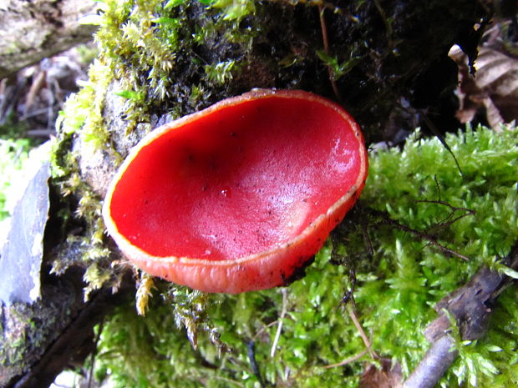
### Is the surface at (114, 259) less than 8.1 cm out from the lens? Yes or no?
no

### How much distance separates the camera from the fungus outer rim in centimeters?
The fungus outer rim lies at roughly 7.6 cm from the camera.

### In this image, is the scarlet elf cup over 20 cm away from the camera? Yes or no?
no

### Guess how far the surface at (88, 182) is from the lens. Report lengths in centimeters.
The depth of the surface at (88, 182) is 10.1 cm.

